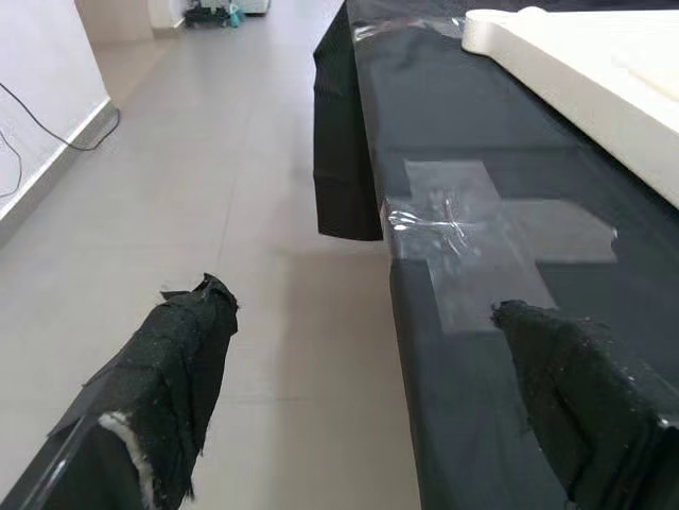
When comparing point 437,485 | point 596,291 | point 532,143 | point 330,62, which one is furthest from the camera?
point 330,62

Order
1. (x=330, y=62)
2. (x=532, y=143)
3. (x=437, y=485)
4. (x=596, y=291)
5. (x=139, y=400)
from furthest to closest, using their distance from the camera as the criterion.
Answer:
(x=330, y=62) > (x=532, y=143) > (x=596, y=291) > (x=437, y=485) > (x=139, y=400)

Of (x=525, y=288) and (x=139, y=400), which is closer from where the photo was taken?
(x=139, y=400)

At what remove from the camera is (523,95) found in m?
0.405

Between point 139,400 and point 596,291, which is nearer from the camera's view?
point 139,400

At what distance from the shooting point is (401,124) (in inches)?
14.17

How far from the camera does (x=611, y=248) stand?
24.3 cm

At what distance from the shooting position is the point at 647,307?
211 mm

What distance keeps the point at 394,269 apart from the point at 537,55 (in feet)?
0.946

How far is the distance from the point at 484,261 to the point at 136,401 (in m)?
0.206

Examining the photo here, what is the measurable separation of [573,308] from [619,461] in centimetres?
16.2

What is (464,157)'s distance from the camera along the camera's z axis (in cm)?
31.8

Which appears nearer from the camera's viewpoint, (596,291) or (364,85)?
(596,291)

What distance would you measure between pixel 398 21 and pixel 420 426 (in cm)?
56.7

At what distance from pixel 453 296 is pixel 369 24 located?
49.4 cm

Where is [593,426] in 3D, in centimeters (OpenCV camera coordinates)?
(4.1, 2.8, 7.0)

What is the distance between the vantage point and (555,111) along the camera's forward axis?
0.379 meters

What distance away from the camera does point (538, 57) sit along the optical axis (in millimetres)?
391

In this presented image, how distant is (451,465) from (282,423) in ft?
2.573

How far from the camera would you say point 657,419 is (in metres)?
0.060

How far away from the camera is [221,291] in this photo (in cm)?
9.9

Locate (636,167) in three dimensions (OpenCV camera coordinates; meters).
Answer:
(0.196, -0.060, 0.286)

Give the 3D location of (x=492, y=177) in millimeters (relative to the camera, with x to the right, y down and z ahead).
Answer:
(104, -55, 298)
